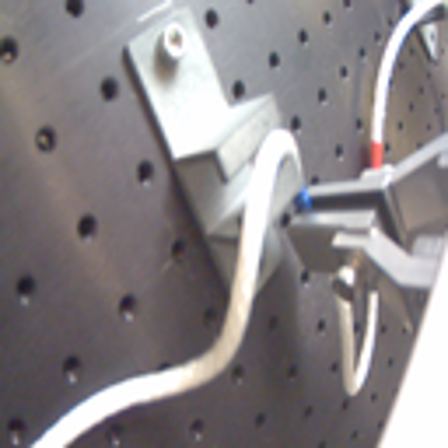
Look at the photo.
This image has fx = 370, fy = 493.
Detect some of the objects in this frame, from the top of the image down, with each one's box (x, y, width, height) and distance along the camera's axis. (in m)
1. white cable: [371, 0, 73, 158], 0.214 m
2. silver metal bracket: [410, 0, 28, 60], 0.268 m
3. silver metal bracket: [130, 10, 171, 277], 0.116 m
4. metal screw: [161, 24, 25, 39], 0.123 m
5. white cable: [32, 130, 269, 318], 0.116 m
6. white cable: [336, 290, 42, 106], 0.175 m

